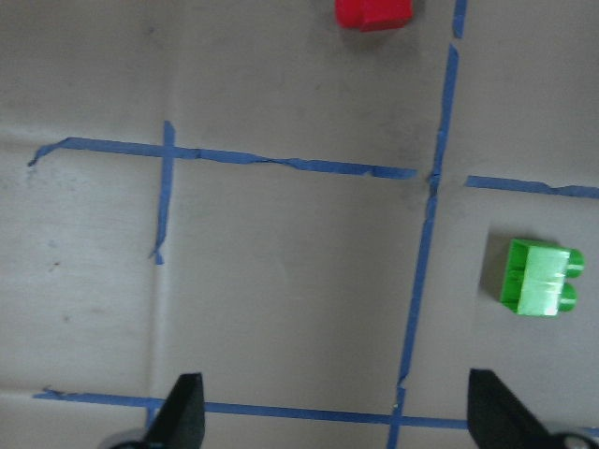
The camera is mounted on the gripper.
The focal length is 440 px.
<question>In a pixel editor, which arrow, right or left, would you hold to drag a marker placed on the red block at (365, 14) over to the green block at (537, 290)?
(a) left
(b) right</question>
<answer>(b)</answer>
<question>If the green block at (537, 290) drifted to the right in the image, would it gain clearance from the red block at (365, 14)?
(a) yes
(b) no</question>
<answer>(a)</answer>
